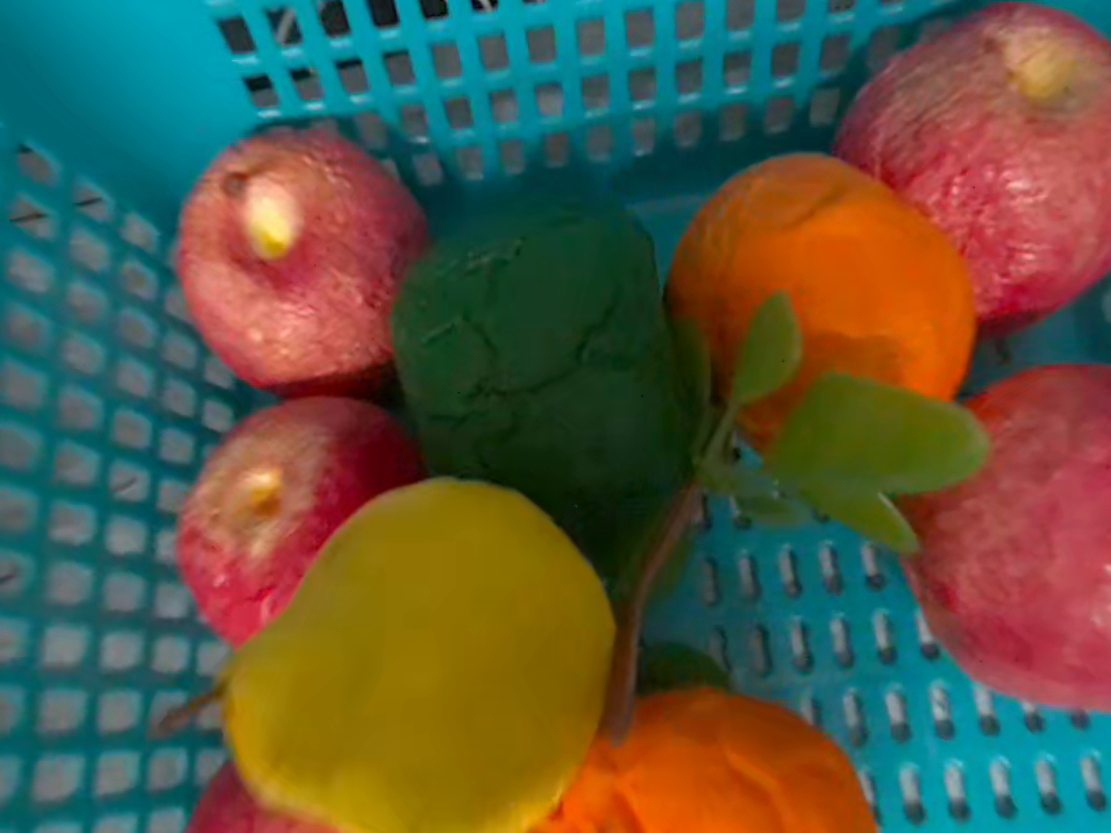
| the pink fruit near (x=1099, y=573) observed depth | 0.147 metres. |
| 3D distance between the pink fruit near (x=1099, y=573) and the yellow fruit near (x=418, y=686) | 0.110 metres. |
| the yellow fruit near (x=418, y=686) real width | 0.049 metres. |
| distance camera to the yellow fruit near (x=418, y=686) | 0.128 metres. |
